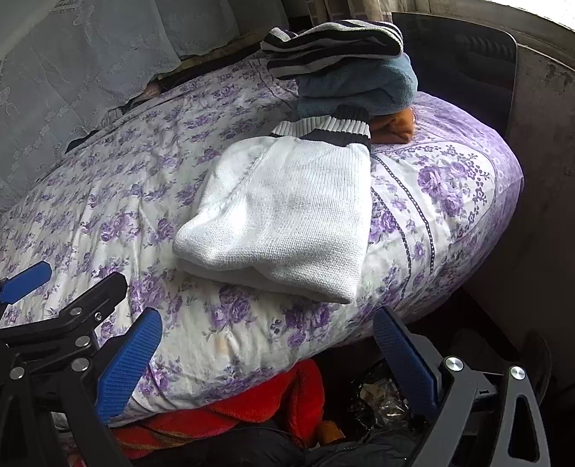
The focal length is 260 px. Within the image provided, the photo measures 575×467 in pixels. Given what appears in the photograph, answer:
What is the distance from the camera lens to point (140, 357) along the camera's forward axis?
0.084m

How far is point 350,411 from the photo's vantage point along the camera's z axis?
54.7cm

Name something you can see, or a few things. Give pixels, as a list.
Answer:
- dark panel (468, 69)

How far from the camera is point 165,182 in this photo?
1.288 feet

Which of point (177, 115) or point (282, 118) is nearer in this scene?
point (282, 118)

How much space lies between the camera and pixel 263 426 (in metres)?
0.292

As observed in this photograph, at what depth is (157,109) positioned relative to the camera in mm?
664

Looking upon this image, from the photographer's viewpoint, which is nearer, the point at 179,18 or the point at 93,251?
the point at 93,251

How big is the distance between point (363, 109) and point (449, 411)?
1.087ft

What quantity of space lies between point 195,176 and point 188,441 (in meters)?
0.399

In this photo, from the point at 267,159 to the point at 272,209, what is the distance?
87 millimetres

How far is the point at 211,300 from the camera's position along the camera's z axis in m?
0.230

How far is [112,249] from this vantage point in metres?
0.311

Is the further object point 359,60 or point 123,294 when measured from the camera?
point 359,60

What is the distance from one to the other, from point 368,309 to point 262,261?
0.377 feet

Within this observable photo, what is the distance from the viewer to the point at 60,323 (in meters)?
0.079

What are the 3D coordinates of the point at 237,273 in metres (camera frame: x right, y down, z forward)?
(-0.043, 0.034, 0.222)

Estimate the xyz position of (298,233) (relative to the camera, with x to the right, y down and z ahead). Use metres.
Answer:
(0.008, 0.000, 0.195)
